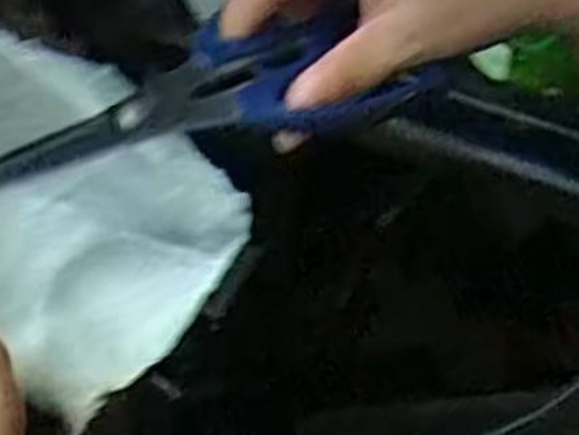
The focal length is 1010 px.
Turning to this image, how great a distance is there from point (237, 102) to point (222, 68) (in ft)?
0.054

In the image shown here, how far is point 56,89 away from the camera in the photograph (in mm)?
390

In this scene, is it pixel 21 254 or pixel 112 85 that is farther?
pixel 112 85

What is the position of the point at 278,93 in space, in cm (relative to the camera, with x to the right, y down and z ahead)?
(-0.4, -4.2, 34.0)

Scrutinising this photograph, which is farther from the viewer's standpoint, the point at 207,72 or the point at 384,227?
the point at 384,227

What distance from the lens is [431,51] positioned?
338 mm

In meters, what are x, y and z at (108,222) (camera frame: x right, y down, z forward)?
(-0.065, 0.002, 0.357)

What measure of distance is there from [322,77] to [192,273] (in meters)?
0.079

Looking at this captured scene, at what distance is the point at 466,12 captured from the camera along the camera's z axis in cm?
33.3

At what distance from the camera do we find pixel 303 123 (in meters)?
0.337

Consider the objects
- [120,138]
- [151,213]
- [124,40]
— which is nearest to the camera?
[120,138]

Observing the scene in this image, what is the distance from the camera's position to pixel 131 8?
0.769 metres

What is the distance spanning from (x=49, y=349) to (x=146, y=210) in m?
0.072

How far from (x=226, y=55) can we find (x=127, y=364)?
0.368 ft

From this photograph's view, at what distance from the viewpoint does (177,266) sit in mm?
344

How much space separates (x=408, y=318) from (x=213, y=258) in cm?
68.4

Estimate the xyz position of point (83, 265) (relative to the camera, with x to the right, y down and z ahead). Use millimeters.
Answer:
(-71, 16, 344)

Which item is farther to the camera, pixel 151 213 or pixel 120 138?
pixel 151 213

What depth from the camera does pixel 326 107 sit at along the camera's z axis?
1.104 feet

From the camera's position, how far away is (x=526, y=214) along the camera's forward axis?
984 mm

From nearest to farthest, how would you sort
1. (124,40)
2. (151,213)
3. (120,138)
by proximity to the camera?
(120,138), (151,213), (124,40)

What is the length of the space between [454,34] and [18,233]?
0.542 feet

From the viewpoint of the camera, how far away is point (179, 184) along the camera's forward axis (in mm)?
400
